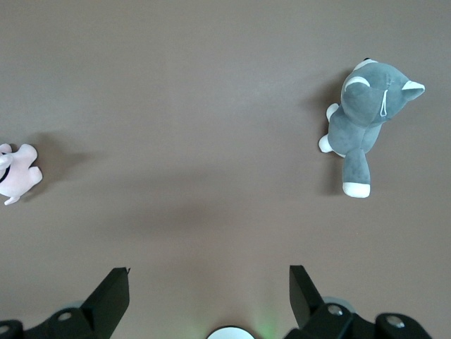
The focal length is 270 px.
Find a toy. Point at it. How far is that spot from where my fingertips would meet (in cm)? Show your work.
Where the fingertips would meet: at (209, 270), depth ≈ 16.4 cm
Toy: at (19, 176), depth ≈ 59.3 cm
Ahead = object depth - fingertip depth = 59.3 - 16.4 = 42.9 cm
Right of the fingertips ≈ -44.6 cm
Down from the fingertips ≈ -4.6 cm
Straight-line distance = √(ahead² + right² + down²) = √(42.9² + (-44.6)² + (-4.6)²) = 62.1 cm
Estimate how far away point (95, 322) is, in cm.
11.5
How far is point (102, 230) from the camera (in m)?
0.673
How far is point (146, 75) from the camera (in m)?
0.609
